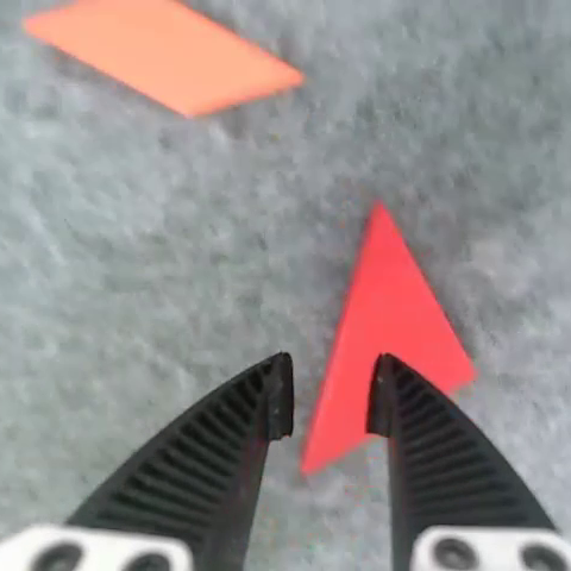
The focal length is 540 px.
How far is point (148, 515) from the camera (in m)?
0.08
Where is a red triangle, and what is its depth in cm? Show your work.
Location: (391, 309)
Edges: (336, 337), (475, 375)
Apparent size = √((475 − 336)² + (375 − 337)²) = 144 px
True size ≈ 5.1 cm
Distance = focal length × true size ÷ apparent size = 540 × 5.1 ÷ 144 = 19.1 cm
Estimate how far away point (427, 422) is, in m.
0.11
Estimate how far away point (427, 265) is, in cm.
17.8
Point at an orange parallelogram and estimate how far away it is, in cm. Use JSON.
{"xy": [161, 54], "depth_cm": 14.4}
